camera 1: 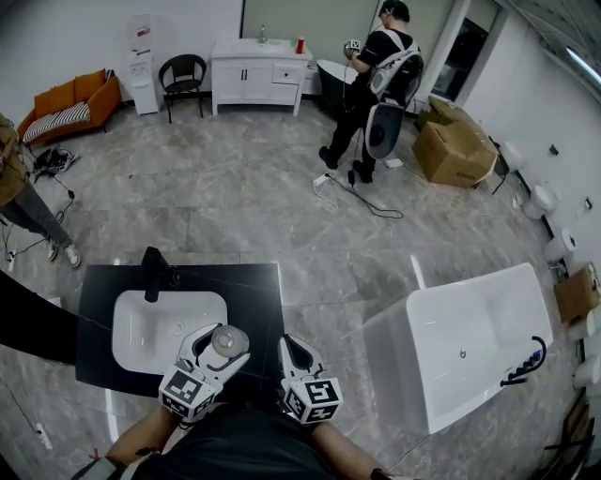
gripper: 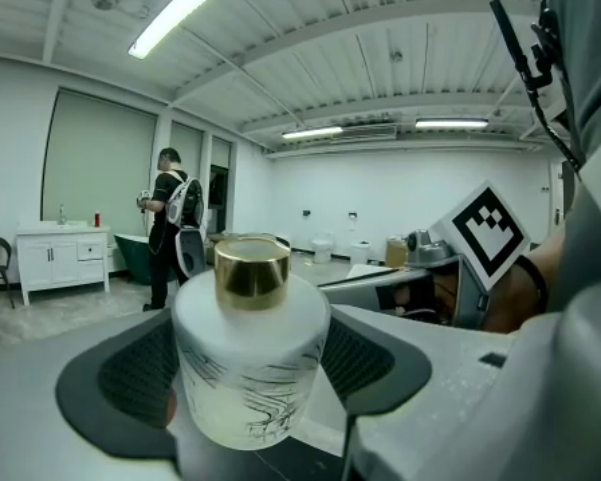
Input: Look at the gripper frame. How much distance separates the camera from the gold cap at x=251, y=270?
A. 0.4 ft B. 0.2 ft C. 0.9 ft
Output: B
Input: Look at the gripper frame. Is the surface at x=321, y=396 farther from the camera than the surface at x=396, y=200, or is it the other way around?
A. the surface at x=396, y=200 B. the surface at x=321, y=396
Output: A
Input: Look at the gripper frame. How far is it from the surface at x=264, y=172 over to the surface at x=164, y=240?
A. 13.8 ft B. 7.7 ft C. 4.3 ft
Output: A
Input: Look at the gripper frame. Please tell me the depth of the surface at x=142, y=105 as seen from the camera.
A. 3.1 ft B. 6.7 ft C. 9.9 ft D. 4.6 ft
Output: B
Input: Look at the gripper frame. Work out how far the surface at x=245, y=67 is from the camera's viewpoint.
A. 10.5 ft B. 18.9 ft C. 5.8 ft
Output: C
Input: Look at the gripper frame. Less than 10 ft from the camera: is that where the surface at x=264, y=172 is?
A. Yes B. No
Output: B
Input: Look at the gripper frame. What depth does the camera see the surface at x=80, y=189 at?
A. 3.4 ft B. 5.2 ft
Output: B
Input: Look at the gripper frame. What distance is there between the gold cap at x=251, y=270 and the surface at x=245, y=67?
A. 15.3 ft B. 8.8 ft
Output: B
